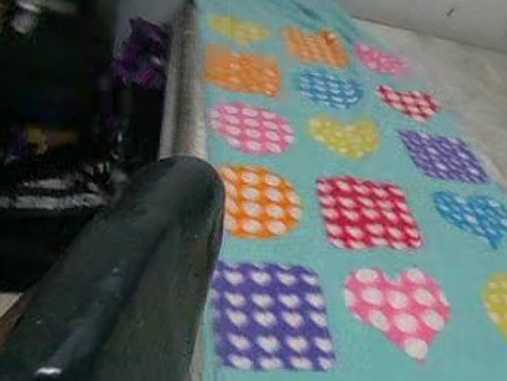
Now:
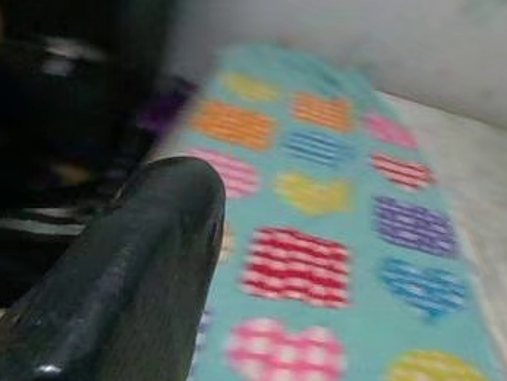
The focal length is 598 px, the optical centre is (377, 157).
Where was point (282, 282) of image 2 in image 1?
[362, 231]
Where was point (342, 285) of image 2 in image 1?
[411, 224]
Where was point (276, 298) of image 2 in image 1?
[365, 247]
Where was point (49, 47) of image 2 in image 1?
[19, 2]
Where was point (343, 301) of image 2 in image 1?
[419, 240]
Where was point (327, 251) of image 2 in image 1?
[385, 193]
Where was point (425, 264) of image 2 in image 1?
[468, 193]
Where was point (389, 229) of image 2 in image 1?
[424, 163]
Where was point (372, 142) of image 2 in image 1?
[372, 75]
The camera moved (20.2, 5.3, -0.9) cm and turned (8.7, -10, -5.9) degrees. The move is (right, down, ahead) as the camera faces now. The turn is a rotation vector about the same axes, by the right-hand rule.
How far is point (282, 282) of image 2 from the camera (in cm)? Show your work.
Match in image 1: (362, 231)
Lens distortion: small
Without the rotation = (362, 231) rotated by (-8.7, 10, 5.9) degrees = (456, 330)
Shift in x = 456 - 282 = 174 px
Pixels from centre = 456 - 377 = 79 px
Depth = (focal length × move right - pixels from centre × move ahead) / shift = (598 × 20.2 - 79 × (-0.9)) / 174 = (12079.6 - (-71.1)) / 174 = 12150.7 / 174 = 69.8 cm
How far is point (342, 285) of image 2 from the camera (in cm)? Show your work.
Match in image 1: (411, 224)
Lens distortion: small
Without the rotation = (411, 224) rotated by (-8.7, 10, 5.9) degrees = (508, 330)
Shift in x = 508 - 342 = 166 px
Pixels from centre = 508 - 377 = 131 px
Depth = (focal length × move right - pixels from centre × move ahead) / shift = (598 × 20.2 - 131 × (-0.9)) / 166 = (12079.6 - (-117.9)) / 166 = 12197.5 / 166 = 73.5 cm
